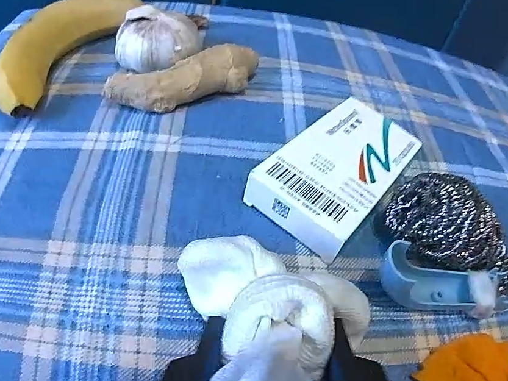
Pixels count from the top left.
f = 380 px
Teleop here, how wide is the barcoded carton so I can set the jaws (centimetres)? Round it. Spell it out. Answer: Five centimetres
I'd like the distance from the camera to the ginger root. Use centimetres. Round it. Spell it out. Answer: Twenty centimetres
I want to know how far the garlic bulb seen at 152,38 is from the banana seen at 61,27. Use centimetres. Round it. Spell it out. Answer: Seven centimetres
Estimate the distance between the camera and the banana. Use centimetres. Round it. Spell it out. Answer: Nineteen centimetres
